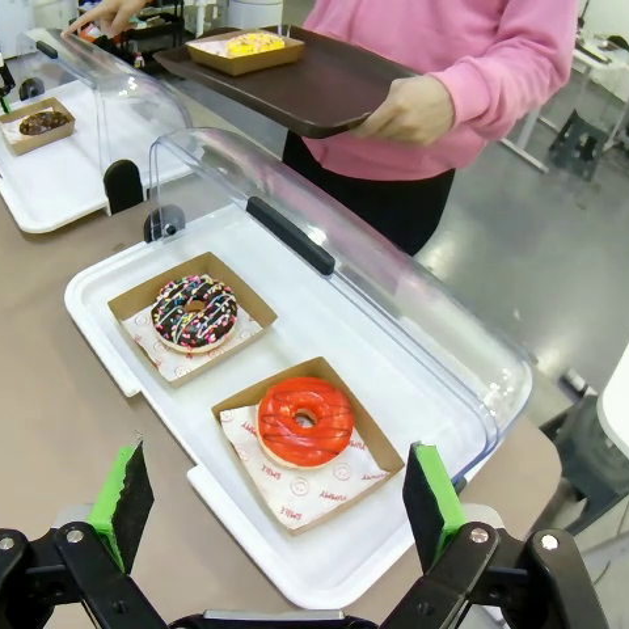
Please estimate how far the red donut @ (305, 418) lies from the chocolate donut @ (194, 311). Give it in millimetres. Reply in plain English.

The actual distance between the red donut @ (305, 418) and the chocolate donut @ (194, 311) is close to 165 mm.

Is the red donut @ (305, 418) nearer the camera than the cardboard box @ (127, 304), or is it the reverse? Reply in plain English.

From the camera's viewpoint, the closer of the red donut @ (305, 418) and the cardboard box @ (127, 304) is the red donut.

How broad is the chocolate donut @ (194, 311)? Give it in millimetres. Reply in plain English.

The real width of the chocolate donut @ (194, 311) is roughly 92 mm.

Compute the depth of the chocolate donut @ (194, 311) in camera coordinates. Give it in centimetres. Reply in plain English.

The chocolate donut @ (194, 311) is at a depth of 50.4 cm.

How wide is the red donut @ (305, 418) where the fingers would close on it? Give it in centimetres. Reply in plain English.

Edge to edge, the red donut @ (305, 418) spans 8.9 cm.

